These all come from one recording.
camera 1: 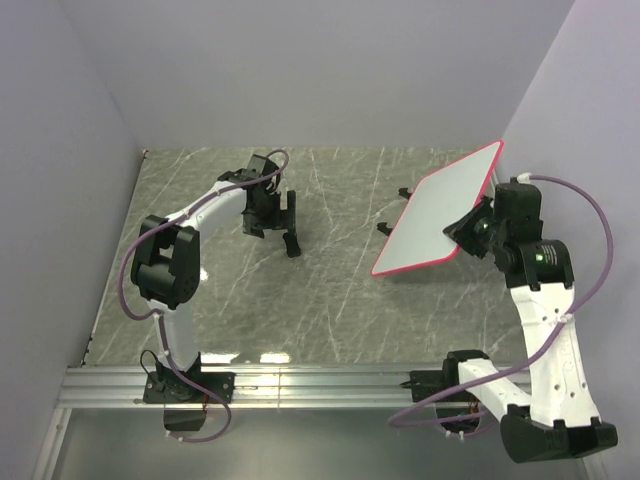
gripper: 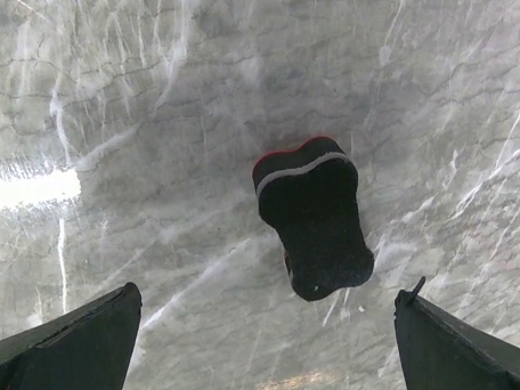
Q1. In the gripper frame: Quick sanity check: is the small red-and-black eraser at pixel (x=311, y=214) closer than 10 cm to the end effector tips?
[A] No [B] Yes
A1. [B] Yes

